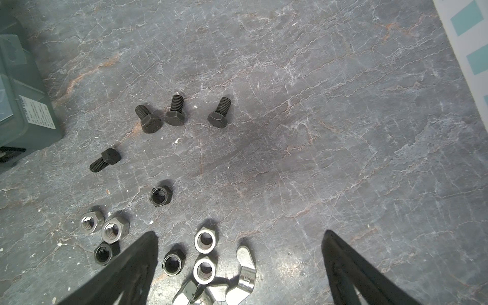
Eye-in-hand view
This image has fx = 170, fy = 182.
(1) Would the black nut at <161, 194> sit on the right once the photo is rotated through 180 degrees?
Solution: Yes
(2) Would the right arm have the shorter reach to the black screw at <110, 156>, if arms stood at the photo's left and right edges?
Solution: No
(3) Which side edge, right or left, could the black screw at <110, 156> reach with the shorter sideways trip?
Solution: Left
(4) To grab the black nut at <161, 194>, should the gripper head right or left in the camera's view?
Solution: Left
